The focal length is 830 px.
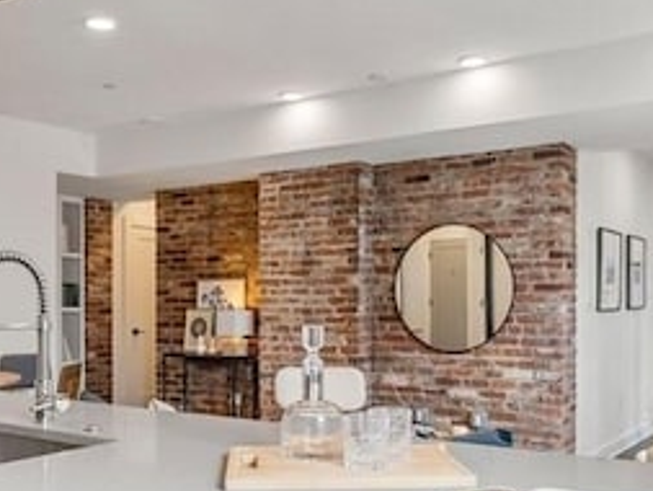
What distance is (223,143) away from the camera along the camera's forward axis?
231 inches

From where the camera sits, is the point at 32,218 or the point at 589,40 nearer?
the point at 589,40

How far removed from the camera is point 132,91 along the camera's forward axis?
527 centimetres

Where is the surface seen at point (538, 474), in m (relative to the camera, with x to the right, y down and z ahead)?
(0.37, 0.40, 1.44)

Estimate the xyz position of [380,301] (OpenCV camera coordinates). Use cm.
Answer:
(39, 42, 609)

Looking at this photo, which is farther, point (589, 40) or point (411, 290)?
point (411, 290)

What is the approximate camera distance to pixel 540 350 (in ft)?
18.1

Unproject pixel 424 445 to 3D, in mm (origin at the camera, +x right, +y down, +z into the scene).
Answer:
(191, 395, 1611)

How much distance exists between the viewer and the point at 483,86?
4.89m

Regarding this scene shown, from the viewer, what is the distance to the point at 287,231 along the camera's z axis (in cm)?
616

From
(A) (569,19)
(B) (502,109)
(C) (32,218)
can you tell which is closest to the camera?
(A) (569,19)

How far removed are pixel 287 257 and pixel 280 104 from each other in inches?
45.6

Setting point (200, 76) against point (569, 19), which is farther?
point (200, 76)

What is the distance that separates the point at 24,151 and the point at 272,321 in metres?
2.18

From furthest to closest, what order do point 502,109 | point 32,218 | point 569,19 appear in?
point 32,218 > point 502,109 > point 569,19

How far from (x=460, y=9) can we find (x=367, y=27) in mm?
473

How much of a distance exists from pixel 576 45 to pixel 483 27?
619 millimetres

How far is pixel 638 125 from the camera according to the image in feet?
16.4

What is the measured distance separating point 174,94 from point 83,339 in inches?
115

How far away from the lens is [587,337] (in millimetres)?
5838

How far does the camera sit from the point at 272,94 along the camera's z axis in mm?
5371

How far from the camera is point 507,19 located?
13.4ft

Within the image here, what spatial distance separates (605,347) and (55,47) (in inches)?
171
